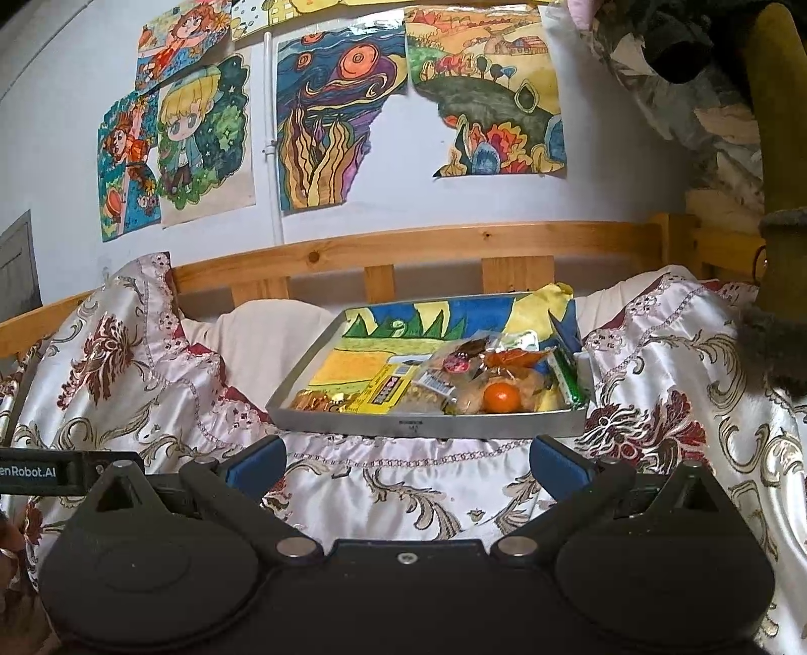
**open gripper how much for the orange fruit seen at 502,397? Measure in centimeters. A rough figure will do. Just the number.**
3

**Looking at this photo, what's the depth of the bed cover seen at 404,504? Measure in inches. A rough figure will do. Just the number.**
11

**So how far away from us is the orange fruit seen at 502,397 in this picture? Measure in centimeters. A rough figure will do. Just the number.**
32

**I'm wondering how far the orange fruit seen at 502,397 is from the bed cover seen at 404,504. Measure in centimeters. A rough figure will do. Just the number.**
13

